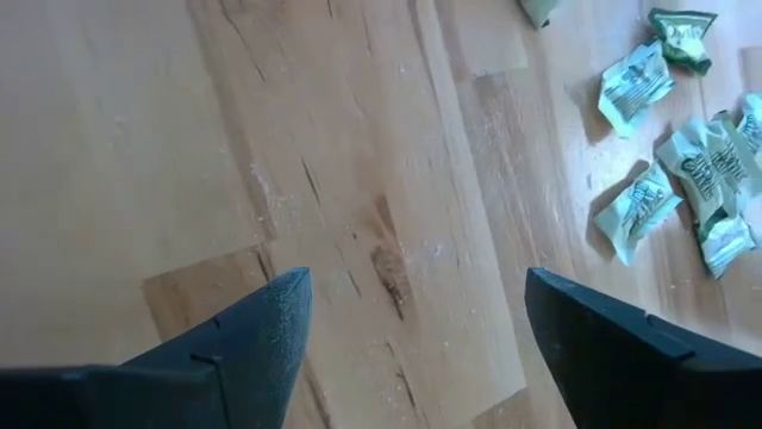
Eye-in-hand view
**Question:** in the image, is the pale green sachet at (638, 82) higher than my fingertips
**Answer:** yes

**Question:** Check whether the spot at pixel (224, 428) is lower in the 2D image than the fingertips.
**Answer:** yes

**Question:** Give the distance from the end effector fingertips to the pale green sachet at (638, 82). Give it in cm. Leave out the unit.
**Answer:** 18.2

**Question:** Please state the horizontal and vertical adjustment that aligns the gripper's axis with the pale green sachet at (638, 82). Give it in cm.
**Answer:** right by 12.5, up by 5.0

